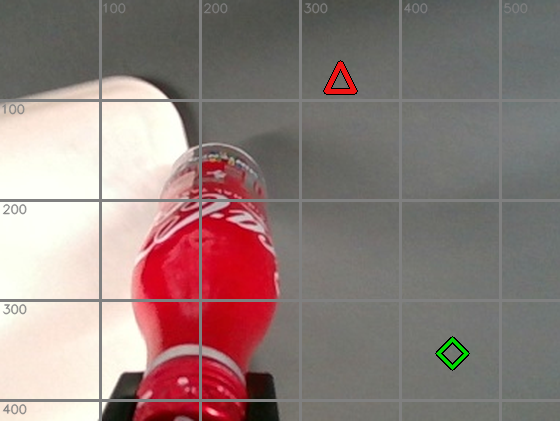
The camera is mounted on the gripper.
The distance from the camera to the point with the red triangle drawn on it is 0.336 m.
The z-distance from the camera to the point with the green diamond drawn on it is 0.383 m.
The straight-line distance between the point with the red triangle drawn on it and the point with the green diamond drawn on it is 0.195 m.
